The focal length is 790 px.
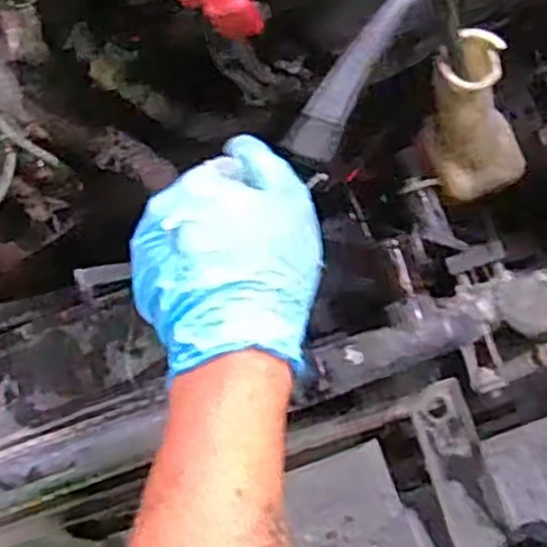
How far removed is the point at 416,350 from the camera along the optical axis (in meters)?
0.47

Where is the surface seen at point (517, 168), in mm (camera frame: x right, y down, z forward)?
(167, -71, 526)

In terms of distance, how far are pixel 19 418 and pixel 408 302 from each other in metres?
0.25

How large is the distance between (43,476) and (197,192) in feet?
0.67

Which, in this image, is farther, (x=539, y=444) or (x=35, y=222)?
(x=35, y=222)

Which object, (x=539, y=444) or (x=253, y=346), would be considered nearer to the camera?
(x=253, y=346)

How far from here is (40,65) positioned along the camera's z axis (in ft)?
2.31

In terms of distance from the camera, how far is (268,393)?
1.155ft

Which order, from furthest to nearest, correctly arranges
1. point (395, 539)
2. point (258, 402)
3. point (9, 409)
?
point (9, 409) → point (395, 539) → point (258, 402)

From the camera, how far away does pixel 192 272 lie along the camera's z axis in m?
0.38

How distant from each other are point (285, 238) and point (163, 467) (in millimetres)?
113

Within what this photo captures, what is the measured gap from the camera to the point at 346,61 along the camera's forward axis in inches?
13.54

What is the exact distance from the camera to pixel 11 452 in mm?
506

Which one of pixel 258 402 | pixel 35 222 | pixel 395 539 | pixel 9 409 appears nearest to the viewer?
pixel 258 402

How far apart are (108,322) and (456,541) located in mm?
240

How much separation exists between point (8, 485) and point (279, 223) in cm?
23.3

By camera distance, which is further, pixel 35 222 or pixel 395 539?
pixel 35 222

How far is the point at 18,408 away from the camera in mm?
532

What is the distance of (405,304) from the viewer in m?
0.47

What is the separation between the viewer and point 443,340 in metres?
0.47

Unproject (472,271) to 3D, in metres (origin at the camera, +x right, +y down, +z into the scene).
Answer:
(0.123, -0.002, 0.488)

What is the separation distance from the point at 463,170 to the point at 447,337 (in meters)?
0.12

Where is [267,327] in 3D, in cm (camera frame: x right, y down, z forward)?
(-0.2, 2.3, 37.1)
